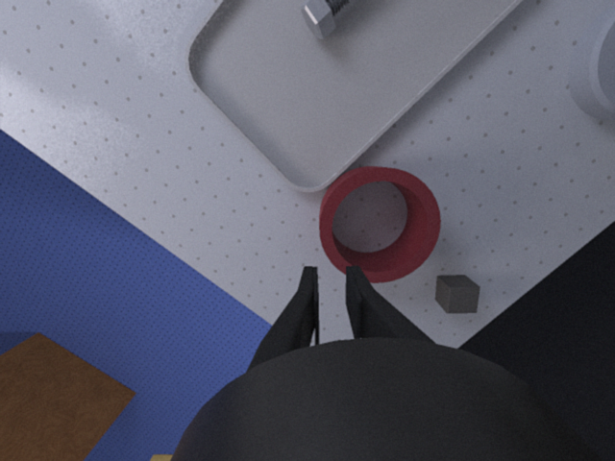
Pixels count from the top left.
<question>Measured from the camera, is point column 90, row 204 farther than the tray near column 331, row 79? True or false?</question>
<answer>True</answer>
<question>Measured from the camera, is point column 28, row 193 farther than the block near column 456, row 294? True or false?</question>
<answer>True</answer>
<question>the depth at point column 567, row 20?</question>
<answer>Close to 0.201 m.</answer>
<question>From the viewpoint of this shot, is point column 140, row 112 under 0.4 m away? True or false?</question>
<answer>True</answer>
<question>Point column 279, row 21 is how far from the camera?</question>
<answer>Somewhere near 0.208 m.</answer>
